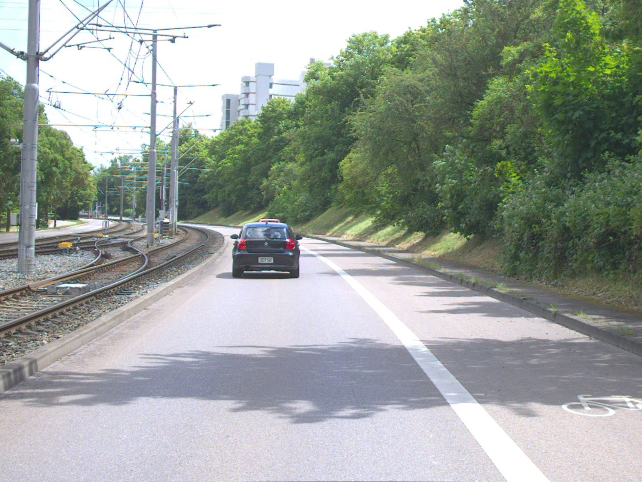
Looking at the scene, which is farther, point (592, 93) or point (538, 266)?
point (538, 266)

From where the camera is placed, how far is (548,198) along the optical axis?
3031cm

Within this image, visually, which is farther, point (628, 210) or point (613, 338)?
point (628, 210)

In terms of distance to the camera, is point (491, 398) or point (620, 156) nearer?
point (491, 398)

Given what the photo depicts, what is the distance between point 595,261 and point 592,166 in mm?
3179

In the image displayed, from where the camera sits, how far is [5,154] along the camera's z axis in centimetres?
7923

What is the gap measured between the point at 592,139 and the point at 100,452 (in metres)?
21.5

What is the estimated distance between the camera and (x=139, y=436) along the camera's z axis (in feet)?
31.8

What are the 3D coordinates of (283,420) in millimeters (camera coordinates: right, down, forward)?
(-289, 1359, 10509)

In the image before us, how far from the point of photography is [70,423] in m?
10.1

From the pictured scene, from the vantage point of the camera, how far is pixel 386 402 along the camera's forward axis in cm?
1149

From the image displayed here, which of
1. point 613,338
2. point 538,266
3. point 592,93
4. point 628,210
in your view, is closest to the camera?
point 613,338

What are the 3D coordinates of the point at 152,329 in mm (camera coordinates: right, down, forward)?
(-2267, 1179, 18523)

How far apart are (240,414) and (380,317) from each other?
1025 cm

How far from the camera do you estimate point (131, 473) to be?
8.25 meters

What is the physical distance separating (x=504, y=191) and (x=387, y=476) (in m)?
30.7

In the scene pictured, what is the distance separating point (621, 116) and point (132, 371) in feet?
61.0

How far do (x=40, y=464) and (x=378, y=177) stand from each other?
2346 inches

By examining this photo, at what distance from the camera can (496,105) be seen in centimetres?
3571

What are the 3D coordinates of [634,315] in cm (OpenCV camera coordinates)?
(452, 107, 1975)

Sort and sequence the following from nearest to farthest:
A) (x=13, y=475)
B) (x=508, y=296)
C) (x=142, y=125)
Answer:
(x=13, y=475) < (x=508, y=296) < (x=142, y=125)

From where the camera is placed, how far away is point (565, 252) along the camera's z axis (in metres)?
28.1

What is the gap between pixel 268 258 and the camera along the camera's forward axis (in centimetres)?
3364
